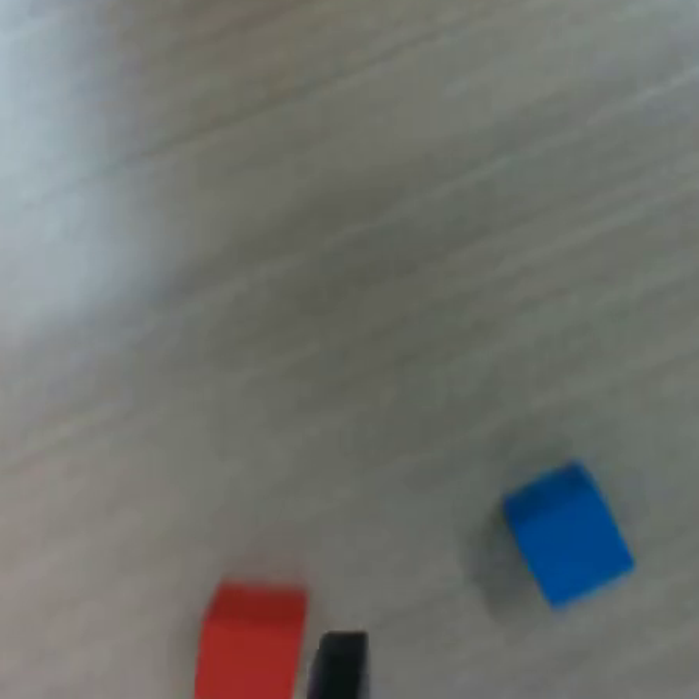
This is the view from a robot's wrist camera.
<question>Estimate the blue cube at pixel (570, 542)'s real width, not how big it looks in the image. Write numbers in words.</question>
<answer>Twenty-five millimetres.</answer>
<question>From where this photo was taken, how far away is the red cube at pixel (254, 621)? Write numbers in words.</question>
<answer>Two hundred fifty-two millimetres.</answer>
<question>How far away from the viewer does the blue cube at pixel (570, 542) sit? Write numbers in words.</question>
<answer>Two hundred fifty-two millimetres.</answer>
